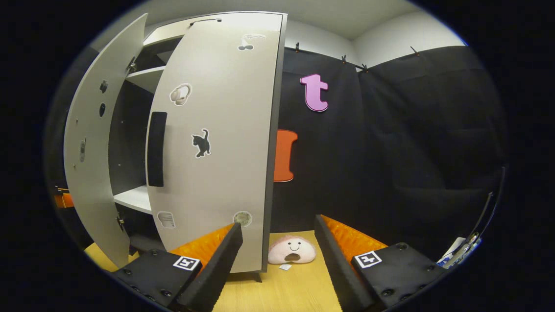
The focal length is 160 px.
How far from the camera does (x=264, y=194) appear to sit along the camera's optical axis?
344mm

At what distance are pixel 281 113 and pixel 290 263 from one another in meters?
0.878

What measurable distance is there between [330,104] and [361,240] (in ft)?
3.240

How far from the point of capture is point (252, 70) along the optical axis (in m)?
0.312

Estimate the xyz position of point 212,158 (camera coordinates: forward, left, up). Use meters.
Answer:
(0.290, 0.128, -0.007)

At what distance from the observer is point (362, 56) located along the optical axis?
1.197 meters

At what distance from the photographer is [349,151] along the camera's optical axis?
36.35 inches

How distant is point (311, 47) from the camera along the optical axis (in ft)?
3.361

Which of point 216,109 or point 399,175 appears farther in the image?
point 399,175

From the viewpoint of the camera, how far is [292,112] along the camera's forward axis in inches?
34.66

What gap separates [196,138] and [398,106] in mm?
1091

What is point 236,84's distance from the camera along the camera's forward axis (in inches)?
11.79

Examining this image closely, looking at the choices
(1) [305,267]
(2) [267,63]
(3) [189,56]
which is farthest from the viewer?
(1) [305,267]

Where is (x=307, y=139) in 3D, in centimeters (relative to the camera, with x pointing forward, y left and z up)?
(89.2, -17.7, 11.0)

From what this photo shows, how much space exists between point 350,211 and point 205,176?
0.974 metres

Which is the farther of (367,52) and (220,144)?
(367,52)

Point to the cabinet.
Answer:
(139, 136)

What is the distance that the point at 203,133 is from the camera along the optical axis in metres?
0.278

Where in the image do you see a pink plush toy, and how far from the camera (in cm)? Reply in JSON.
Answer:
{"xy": [292, 250], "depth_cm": 52.1}
